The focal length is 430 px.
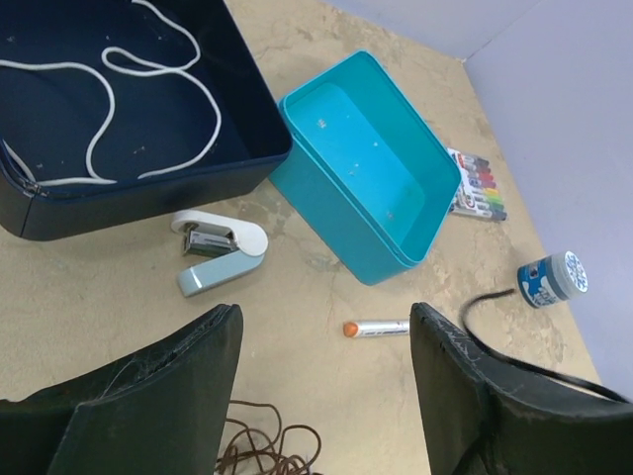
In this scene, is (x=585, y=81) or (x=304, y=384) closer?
(x=304, y=384)

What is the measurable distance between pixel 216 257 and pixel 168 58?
0.178 m

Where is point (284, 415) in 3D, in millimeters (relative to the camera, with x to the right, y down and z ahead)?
(-22, 126, 302)

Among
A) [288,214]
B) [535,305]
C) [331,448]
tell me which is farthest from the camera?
[535,305]

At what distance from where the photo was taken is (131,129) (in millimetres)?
315

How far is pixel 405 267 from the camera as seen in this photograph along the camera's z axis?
1.192 ft

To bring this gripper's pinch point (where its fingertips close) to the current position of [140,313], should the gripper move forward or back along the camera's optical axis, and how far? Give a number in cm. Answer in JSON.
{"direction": "forward", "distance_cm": 12.5}

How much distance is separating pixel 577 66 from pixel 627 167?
0.186 metres

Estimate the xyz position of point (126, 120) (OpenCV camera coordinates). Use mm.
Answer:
(-137, -84, 316)

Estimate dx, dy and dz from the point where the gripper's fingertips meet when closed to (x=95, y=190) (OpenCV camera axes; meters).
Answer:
(-0.118, -0.051, 0.081)

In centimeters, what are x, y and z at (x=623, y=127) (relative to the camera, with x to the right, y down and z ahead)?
(47.2, -17.0, 61.7)

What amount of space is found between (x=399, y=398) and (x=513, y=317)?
257mm

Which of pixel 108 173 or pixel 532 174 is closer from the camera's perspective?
pixel 108 173

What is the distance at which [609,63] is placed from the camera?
0.628 meters

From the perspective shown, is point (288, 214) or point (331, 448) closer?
point (331, 448)

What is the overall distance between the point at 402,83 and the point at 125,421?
60.6cm

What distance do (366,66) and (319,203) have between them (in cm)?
19.3

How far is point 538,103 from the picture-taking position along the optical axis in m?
0.714

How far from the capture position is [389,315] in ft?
1.325

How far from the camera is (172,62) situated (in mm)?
362

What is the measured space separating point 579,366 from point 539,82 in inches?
18.68

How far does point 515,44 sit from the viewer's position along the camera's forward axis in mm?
738

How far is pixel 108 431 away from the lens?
6.7cm

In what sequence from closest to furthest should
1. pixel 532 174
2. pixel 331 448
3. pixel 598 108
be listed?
pixel 331 448 < pixel 598 108 < pixel 532 174

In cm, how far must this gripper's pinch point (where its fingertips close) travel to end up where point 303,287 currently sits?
20.8

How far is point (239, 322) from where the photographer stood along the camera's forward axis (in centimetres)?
14.8

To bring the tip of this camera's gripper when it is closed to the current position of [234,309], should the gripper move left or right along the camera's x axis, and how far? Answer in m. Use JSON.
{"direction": "left", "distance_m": 0.029}
